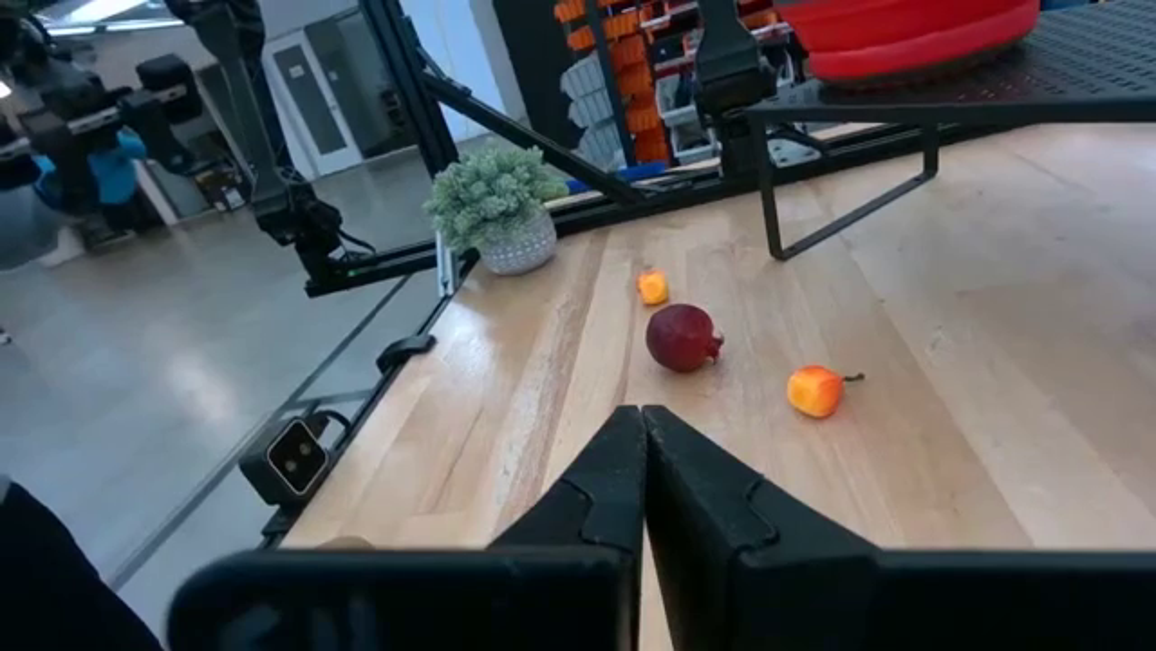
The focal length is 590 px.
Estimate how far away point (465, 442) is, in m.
0.430
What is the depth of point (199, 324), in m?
3.947
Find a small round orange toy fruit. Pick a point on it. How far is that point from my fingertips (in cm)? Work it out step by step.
Where the fingertips would meet: pixel (636, 429), depth ~ 10.9 cm
Small round orange toy fruit: pixel (817, 382), depth ~ 33.3 cm
Ahead = object depth - fingertip depth = 33.3 - 10.9 = 22.4 cm
Right of the fingertips ~ 12.5 cm
Down from the fingertips ~ 1.1 cm
Straight-line distance = sqrt(ahead**2 + right**2 + down**2) = sqrt(22.4**2 + 12.5**2 + 1.1**2) = 25.7 cm
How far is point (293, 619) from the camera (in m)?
0.036
